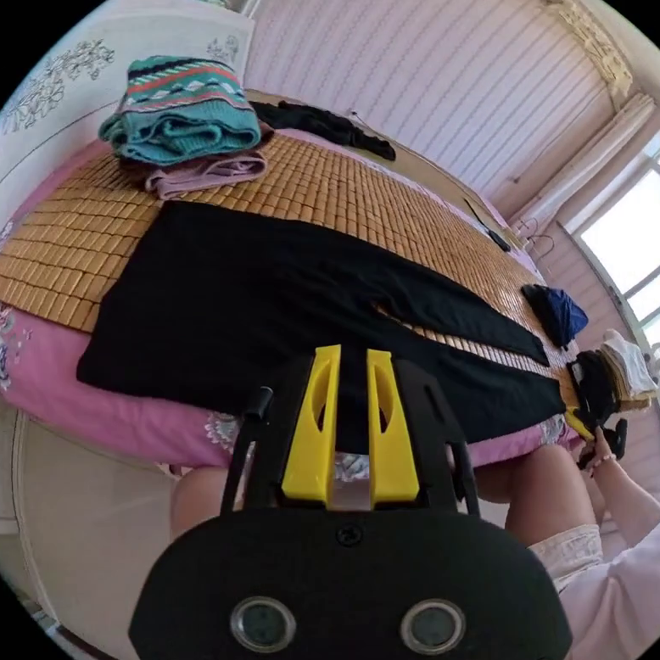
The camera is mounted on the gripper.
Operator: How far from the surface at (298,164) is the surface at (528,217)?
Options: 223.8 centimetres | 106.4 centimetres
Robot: 223.8 centimetres
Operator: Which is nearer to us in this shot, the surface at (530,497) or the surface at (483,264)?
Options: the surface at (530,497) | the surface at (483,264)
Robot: the surface at (530,497)
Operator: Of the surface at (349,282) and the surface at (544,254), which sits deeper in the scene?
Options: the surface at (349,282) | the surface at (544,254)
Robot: the surface at (544,254)
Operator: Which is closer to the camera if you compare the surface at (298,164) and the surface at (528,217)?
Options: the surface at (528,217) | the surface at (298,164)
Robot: the surface at (298,164)
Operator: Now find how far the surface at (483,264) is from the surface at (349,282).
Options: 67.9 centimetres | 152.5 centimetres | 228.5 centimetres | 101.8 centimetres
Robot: 67.9 centimetres
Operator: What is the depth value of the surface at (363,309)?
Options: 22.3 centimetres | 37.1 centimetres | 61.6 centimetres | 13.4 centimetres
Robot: 37.1 centimetres
